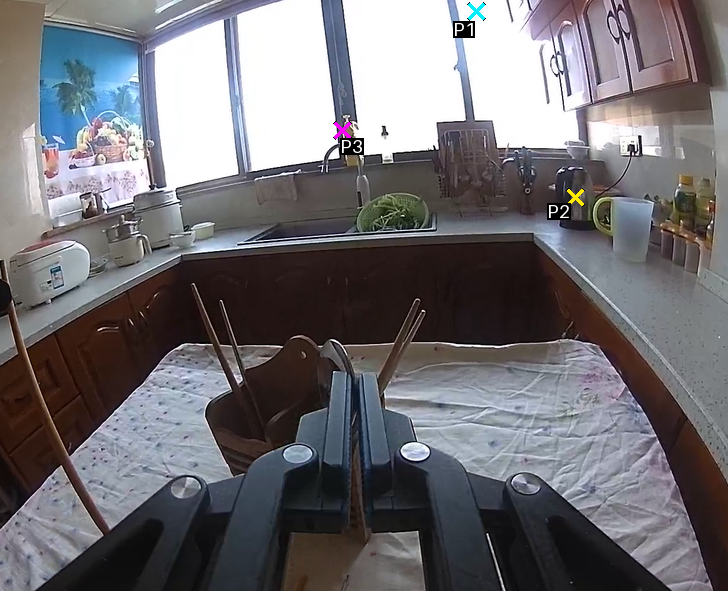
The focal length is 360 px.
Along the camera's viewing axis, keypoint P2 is 1.1 metres out.
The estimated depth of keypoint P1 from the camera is 1.5 metres.
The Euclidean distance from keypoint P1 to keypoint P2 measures 1.3 metres.
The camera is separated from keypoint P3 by 1.8 metres.
